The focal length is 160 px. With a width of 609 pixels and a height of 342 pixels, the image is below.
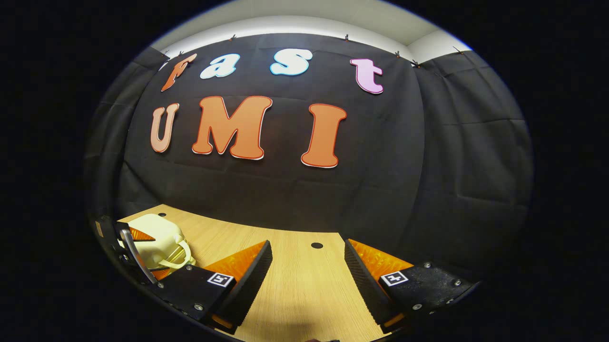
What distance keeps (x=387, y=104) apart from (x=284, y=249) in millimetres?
926

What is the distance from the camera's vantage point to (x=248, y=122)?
0.58 m

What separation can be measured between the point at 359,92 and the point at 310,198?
24.98 inches

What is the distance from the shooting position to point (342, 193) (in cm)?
70.4

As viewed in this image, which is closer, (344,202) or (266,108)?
(266,108)

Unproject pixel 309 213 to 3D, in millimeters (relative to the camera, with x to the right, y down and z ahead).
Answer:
(13, 206, 714)

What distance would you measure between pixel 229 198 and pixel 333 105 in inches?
27.04

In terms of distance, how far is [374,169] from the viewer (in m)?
0.69

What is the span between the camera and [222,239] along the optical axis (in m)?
0.54

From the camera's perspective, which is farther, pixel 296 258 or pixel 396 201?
pixel 396 201

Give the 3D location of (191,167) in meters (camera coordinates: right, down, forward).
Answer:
(-0.568, -0.043, 0.592)

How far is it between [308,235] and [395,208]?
0.48m

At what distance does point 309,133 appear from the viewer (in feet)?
2.04

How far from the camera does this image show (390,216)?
0.69m

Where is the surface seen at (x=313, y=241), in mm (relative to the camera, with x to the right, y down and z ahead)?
(30, 355, 658)

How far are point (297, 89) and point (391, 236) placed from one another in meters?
0.99

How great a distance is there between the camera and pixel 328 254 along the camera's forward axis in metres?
0.55

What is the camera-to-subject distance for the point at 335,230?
763 mm

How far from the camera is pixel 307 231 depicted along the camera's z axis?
74.7 cm

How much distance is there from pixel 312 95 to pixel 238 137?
38.9cm

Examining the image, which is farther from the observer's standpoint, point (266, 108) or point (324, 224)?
point (324, 224)
